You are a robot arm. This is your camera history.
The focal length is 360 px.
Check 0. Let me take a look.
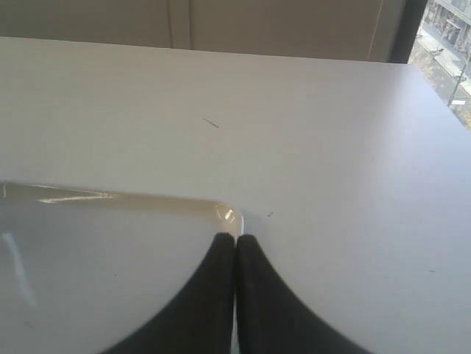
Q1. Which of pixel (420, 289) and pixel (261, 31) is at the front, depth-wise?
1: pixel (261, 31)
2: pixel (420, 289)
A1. 2

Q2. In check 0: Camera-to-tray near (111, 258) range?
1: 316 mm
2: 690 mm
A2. 1

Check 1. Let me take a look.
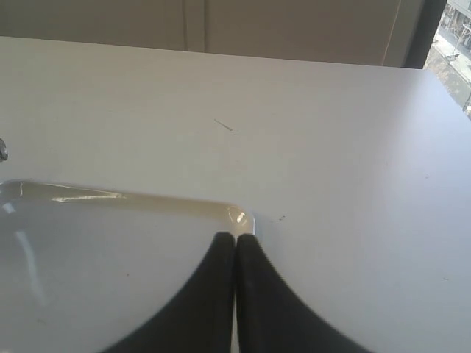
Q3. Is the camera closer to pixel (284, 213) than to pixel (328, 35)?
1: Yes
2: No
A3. 1

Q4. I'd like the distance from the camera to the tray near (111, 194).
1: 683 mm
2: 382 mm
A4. 2

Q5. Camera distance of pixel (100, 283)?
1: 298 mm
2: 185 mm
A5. 1

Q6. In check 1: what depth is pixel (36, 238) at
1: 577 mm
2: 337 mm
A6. 2

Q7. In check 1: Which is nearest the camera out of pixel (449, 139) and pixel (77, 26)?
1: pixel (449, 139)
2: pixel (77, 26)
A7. 1

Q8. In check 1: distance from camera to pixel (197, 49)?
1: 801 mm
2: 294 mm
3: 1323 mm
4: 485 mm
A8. 1

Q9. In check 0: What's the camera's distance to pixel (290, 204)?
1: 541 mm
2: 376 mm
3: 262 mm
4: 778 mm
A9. 2

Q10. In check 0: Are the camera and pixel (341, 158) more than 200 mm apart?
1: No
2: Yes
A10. 2

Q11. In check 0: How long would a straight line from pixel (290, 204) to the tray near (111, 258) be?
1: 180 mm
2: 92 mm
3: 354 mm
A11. 1

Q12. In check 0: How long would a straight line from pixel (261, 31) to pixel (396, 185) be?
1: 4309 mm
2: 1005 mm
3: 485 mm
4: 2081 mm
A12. 3

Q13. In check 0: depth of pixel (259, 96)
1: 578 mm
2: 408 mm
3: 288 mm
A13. 1

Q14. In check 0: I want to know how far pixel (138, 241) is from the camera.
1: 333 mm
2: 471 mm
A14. 1

